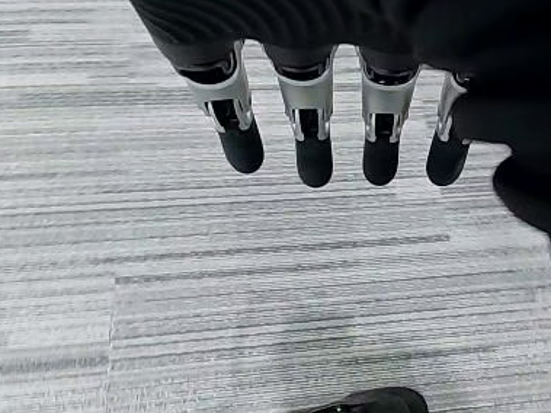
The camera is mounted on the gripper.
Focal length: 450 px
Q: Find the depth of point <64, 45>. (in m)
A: About 0.739 m.
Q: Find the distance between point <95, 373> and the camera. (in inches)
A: About 21.1 in.
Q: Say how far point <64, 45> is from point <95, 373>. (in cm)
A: About 47.2 cm.
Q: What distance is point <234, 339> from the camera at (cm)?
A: About 54.4 cm.
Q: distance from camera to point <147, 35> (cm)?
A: About 75.1 cm.
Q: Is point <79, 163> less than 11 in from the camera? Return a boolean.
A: False
